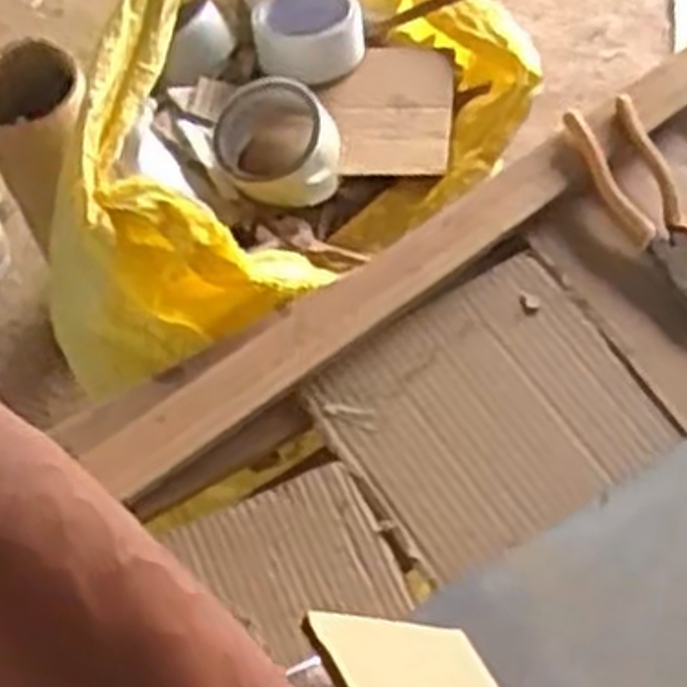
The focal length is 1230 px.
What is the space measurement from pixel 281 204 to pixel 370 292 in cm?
14.5

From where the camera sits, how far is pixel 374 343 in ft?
2.73

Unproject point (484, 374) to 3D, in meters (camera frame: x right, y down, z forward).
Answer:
(0.096, 0.021, 0.826)

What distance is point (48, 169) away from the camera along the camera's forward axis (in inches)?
56.29

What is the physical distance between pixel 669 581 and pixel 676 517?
0.04 metres

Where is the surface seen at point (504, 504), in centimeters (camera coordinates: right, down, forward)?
(10.2, 10.2, 76.8)

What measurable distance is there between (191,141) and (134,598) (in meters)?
0.67

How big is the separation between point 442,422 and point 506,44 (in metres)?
0.36

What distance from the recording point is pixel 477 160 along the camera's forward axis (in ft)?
3.14

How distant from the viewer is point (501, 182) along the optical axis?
88.3 centimetres

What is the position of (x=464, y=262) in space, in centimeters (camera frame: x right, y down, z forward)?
(8.5, -5.7, 86.1)

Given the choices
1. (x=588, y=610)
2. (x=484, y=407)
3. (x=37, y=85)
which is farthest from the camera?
(x=37, y=85)

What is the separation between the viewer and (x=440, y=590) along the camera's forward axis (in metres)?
0.75

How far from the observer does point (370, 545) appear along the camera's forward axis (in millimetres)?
766

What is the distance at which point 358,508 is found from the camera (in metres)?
0.78

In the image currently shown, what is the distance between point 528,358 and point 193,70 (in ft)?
1.41

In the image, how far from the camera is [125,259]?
2.976 ft

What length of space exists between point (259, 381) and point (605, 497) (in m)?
0.24

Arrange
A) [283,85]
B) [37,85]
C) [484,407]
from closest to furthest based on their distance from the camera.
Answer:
[484,407], [283,85], [37,85]

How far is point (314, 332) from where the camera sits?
83.4 centimetres

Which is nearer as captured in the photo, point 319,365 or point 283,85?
point 319,365

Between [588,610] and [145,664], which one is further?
[588,610]

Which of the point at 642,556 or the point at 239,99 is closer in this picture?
the point at 642,556
